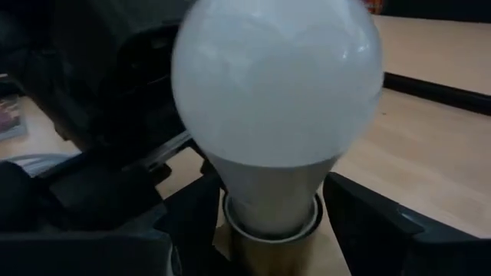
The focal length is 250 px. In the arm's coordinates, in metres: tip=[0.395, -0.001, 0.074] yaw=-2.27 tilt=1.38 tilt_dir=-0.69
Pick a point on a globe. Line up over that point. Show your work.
Globe: at (276, 85)
Going straight down, the gripper lands: below the picture
Offset right in the picture ≈ -0.001 m
Offset up in the picture ≈ -0.032 m (as if seen from straight overhead; perspective puts the point's pixel above the landing spot)
Picture right, in the arm's axes = (cos(yaw), sin(yaw)) = (cos(-2.27), sin(-2.27)) = (-0.644, -0.765)
Picture up, in the arm's axes = (-sin(yaw), cos(yaw)) = (0.765, -0.644)
Move = offset right · picture right + offset up · picture up = -0.001 · (-0.644, -0.765) + (-0.032) · (0.765, -0.644) = (-0.024, 0.021) m
New position = tip + move = (0.395, -0.001) + (-0.024, 0.021) = (0.371, 0.020) m
Length of the move = √((-0.024)² + 0.021²) = 0.032 m
Already lined up (within 0.02 m)? 0.032 ≥ 0.02, so no
